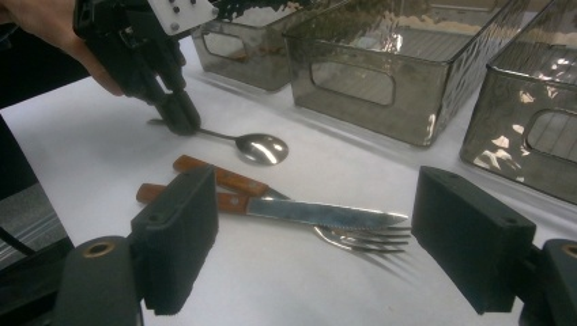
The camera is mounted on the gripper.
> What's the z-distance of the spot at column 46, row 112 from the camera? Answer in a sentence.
It's 15.5 inches away.
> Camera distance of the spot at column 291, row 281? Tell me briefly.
Estimated at 7.0 inches.
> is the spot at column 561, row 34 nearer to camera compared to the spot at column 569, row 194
no
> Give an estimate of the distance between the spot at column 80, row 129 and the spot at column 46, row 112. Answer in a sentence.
It comes to 3.7 inches.
